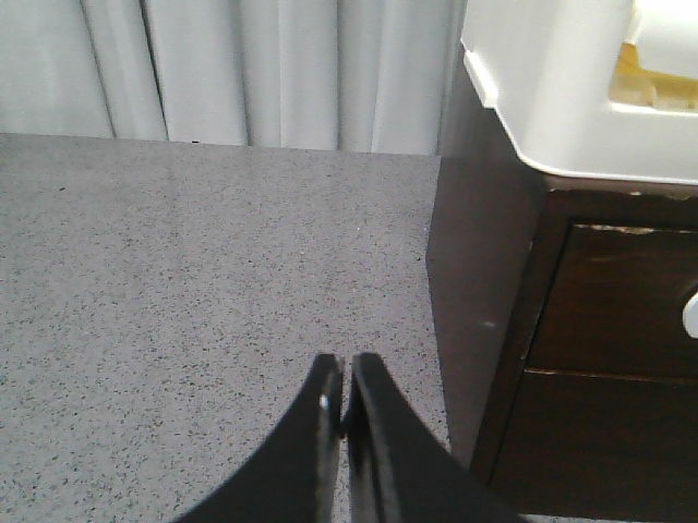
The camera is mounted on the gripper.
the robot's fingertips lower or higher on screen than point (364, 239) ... lower
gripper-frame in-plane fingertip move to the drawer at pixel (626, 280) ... 11.5 cm right; 2.1 cm down
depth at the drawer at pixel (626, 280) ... 22.1 cm
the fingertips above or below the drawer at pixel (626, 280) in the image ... below
